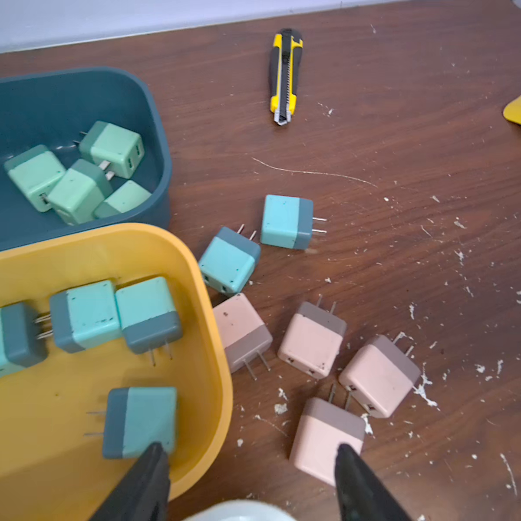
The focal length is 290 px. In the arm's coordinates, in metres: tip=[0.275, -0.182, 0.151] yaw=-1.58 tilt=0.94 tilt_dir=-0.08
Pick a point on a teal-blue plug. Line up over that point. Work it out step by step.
Teal-blue plug: pixel (229, 259)
Going straight down, the gripper lands at: (228, 444)
Error right in the image ≈ -0.003 m
Error up in the image ≈ 0.127 m
Image right, in the arm's axes = (cos(yaw), sin(yaw)) = (cos(-1.58), sin(-1.58)) = (-0.009, -1.000)
Image up, in the arm's axes = (-sin(yaw), cos(yaw)) = (1.000, -0.009)
Move = error right * image right + error up * image up = -0.003 * (-0.009, -1.000) + 0.127 * (1.000, -0.009) = (0.127, 0.002) m
New position = tip + move = (0.275, -0.182) + (0.127, 0.002) = (0.402, -0.180) m
Length of the move = sqrt(0.127^2 + 0.002^2) = 0.127 m
Lined up already (within 0.02 m)? 0.127 >= 0.02, so no
